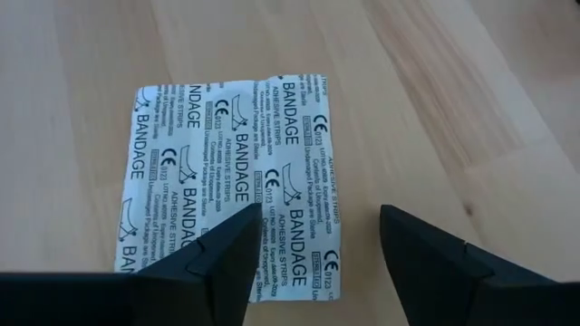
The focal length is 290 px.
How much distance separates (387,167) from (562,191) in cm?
6.4

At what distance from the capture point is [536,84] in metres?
0.119

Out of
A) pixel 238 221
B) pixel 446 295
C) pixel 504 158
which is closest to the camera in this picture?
pixel 446 295

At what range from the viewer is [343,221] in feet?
0.357

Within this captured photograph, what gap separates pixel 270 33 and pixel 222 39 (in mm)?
22

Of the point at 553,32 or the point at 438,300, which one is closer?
the point at 438,300

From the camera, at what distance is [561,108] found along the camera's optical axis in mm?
116

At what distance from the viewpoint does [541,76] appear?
0.119 metres

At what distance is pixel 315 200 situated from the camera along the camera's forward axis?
110 millimetres

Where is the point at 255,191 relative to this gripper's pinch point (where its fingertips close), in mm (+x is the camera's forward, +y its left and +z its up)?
(3, 24, 9)

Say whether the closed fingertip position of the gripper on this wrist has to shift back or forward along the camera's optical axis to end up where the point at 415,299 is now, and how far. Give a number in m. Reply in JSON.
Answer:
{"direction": "back", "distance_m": 0.029}

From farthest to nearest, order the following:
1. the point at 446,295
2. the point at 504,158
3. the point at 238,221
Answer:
1. the point at 504,158
2. the point at 238,221
3. the point at 446,295

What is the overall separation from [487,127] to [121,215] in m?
0.147

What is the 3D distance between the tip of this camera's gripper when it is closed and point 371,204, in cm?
2.0

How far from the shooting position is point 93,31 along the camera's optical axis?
136 millimetres

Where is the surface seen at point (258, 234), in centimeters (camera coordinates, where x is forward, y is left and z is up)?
(9.7, 1.1, -2.2)

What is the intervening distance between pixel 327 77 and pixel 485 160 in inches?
2.76

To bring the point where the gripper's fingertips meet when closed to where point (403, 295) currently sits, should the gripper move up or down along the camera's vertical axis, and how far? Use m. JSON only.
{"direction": "down", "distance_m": 0.020}

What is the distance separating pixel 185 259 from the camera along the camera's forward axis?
0.209ft

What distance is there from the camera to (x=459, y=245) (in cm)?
7.2

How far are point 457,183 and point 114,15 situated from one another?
0.168m

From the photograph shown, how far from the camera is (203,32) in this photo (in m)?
0.133

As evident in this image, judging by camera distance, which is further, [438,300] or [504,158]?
[504,158]

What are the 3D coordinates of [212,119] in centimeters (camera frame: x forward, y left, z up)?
(12.1, 3.3, 1.9)

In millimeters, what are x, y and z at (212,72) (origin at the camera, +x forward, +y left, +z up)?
(127, 35, 41)

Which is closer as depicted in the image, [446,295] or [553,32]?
[446,295]

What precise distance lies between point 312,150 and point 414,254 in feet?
0.174
